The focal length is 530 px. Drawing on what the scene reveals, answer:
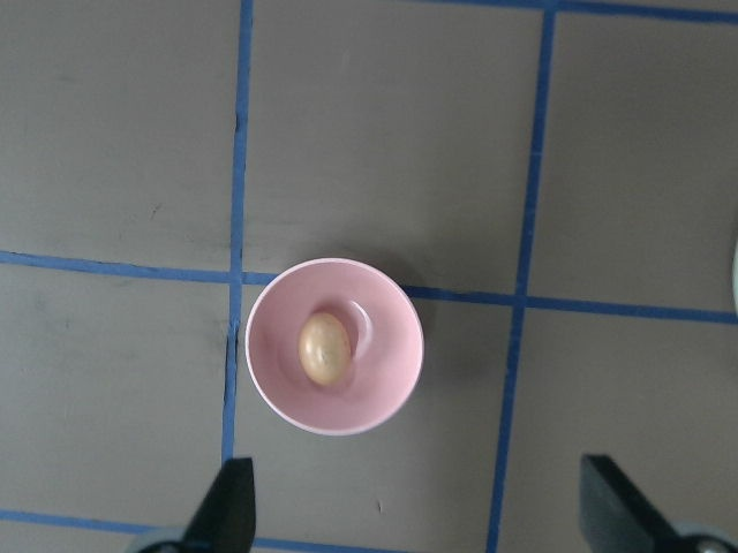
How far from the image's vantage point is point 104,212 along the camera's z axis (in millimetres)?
460

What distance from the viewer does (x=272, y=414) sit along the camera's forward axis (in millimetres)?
478

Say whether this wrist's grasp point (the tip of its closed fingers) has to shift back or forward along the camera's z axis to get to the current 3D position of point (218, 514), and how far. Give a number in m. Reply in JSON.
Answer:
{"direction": "back", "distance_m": 0.044}

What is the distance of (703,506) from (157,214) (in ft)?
1.790

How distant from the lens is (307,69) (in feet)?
1.444

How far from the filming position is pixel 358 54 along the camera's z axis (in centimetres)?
43.7

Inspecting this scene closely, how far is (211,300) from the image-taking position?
18.37 inches

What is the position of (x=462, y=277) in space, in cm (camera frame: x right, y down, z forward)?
(7.6, 0.1, 45.6)

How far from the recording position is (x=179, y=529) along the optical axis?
0.492m

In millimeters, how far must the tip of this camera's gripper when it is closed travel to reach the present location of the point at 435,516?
363

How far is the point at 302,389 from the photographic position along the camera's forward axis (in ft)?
1.467

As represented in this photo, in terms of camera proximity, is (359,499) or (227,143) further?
(359,499)

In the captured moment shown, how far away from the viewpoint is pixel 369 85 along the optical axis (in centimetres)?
44.0

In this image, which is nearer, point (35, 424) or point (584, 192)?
point (584, 192)

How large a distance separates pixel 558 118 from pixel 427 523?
0.373m

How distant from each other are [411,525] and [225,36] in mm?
456

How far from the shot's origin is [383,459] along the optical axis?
47.9 centimetres

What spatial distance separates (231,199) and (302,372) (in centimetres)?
16.0

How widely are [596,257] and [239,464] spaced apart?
0.388m

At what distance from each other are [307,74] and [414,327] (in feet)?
0.743

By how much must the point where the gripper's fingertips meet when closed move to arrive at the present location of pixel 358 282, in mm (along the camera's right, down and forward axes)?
(-25, -53, 266)

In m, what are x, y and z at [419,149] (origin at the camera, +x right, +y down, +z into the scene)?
(0.038, -0.105, 0.445)

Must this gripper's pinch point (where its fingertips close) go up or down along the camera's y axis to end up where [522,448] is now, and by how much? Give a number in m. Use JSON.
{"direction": "down", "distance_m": 0.095}

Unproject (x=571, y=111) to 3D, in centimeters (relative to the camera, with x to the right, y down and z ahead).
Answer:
(16.2, -13.5, 43.7)

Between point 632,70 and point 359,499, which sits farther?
point 359,499
